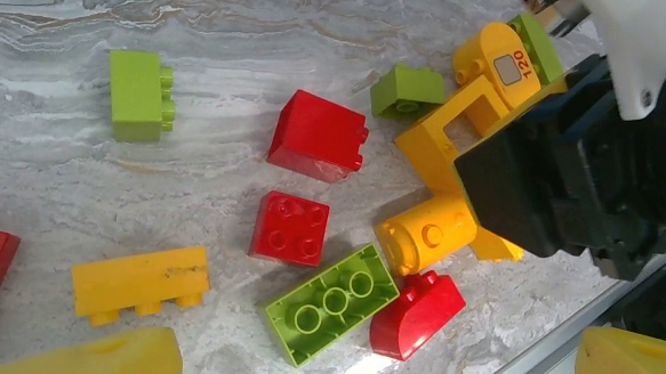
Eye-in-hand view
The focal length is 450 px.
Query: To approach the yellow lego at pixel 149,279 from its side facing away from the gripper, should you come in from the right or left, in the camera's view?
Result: Left.
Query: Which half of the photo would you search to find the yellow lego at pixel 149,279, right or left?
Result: Left.
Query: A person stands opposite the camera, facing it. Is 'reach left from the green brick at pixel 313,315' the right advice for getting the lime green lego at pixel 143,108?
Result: No.
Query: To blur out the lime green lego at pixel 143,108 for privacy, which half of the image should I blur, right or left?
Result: Left.
